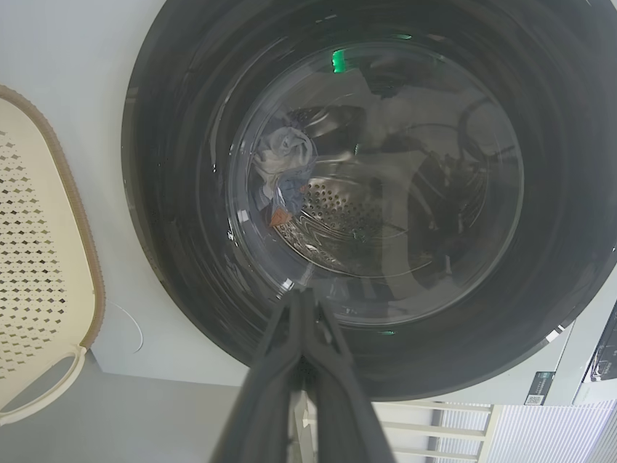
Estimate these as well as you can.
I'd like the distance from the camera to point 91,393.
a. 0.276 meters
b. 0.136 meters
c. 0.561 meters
c
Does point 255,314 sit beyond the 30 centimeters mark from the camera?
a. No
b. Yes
b
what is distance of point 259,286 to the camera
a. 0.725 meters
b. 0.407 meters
b
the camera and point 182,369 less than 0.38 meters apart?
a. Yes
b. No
b
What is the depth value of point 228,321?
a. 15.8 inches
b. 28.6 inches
a
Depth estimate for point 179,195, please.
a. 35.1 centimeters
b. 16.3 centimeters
a
